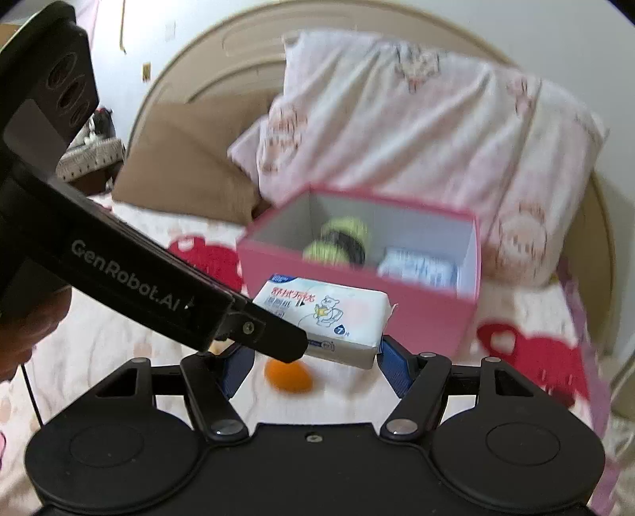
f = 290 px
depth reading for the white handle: not in view
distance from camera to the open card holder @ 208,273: open card holder not found
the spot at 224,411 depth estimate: 6 centimetres
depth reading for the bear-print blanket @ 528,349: 32 centimetres
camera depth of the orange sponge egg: 29 centimetres
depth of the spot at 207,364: 9 centimetres
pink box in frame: yes
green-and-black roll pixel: 337,242
